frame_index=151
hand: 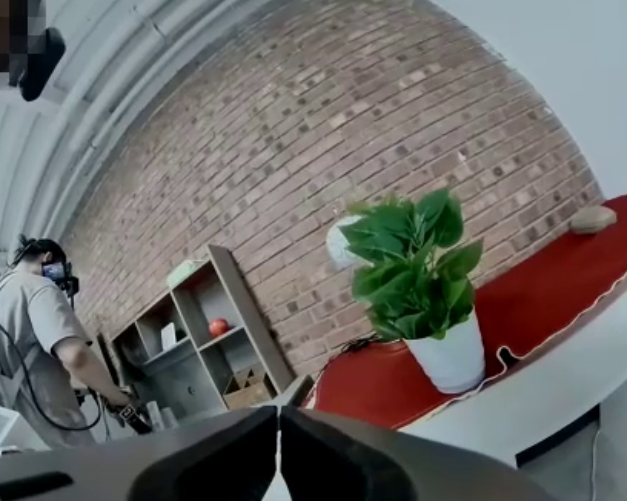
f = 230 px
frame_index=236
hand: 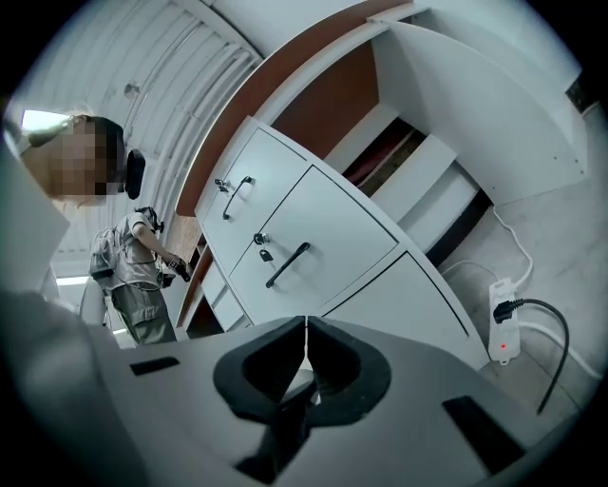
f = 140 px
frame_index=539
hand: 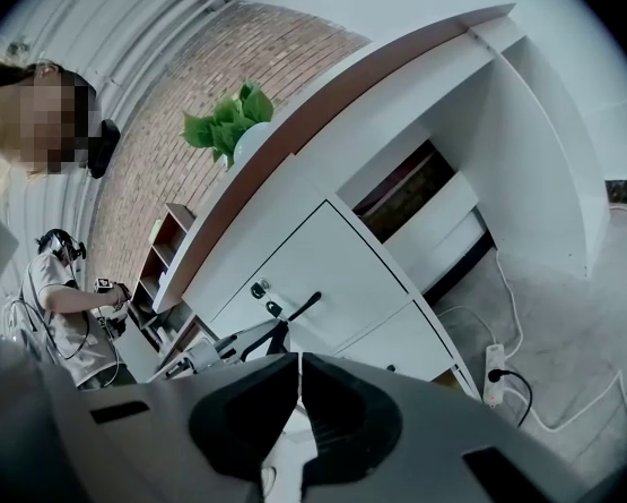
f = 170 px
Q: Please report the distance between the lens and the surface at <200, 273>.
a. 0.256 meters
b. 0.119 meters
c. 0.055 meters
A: a
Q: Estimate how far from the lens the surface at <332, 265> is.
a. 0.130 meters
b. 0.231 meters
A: b
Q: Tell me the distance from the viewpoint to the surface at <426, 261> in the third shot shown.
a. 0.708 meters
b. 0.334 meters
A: a
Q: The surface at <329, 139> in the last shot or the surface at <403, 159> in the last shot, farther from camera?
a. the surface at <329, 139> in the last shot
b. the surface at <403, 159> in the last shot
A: b
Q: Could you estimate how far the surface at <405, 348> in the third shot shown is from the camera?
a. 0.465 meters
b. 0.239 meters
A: b
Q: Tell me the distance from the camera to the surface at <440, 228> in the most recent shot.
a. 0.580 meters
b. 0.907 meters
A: a
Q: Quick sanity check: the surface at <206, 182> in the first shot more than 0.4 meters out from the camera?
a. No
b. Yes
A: b
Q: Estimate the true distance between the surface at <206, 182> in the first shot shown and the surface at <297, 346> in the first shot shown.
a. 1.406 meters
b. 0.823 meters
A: b
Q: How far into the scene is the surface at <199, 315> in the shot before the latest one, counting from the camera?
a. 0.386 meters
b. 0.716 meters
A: b
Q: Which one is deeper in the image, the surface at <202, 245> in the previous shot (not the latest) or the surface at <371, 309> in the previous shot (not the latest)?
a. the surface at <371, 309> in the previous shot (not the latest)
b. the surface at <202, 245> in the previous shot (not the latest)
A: b
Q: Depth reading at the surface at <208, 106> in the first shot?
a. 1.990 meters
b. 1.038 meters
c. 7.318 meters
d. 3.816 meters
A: b
